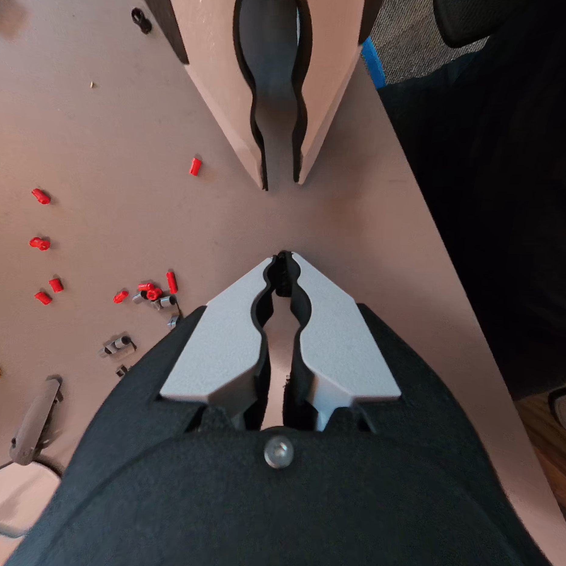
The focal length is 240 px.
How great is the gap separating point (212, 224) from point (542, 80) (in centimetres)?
23.6

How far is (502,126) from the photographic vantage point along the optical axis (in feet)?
0.607

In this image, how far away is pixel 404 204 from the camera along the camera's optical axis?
0.515 ft

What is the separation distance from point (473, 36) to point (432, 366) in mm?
335

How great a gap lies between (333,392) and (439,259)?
0.464ft

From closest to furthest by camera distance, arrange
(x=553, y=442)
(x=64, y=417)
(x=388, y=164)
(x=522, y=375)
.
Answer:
(x=388, y=164), (x=64, y=417), (x=522, y=375), (x=553, y=442)

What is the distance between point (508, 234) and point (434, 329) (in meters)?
0.105

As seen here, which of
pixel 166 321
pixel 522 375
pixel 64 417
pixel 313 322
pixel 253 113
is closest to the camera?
pixel 313 322

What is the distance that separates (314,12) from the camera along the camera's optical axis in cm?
8.5

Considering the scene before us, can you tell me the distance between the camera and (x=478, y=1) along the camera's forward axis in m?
0.238

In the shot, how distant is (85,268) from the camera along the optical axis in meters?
0.180

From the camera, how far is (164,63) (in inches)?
5.72

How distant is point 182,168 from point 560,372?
1.544 feet

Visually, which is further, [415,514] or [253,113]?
[253,113]

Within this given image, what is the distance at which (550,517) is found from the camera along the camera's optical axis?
0.210 metres

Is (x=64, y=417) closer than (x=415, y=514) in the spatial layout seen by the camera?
No

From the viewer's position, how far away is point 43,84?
15.1 cm

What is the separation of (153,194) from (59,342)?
14.7 centimetres

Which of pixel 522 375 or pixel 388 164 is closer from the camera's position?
pixel 388 164

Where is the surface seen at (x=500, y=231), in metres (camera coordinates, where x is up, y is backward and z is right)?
(0.043, -0.203, 0.180)

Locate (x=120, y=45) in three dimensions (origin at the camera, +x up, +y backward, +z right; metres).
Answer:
(0.142, -0.144, -0.097)

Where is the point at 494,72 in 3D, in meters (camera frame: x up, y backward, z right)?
(0.171, -0.198, 0.172)

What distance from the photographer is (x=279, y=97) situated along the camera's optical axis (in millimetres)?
146
